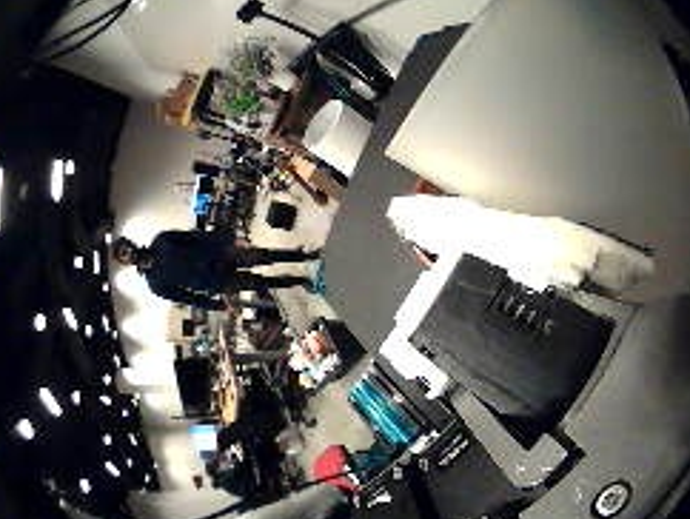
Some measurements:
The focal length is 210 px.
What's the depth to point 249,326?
approx. 3.33 m
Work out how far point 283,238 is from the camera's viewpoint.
approx. 3.42 m
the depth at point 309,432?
approx. 2.30 m
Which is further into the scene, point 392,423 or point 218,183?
point 218,183
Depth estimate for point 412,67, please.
approx. 0.47 m
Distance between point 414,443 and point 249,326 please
approx. 3.41 m
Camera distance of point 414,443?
approx. 0.44 m
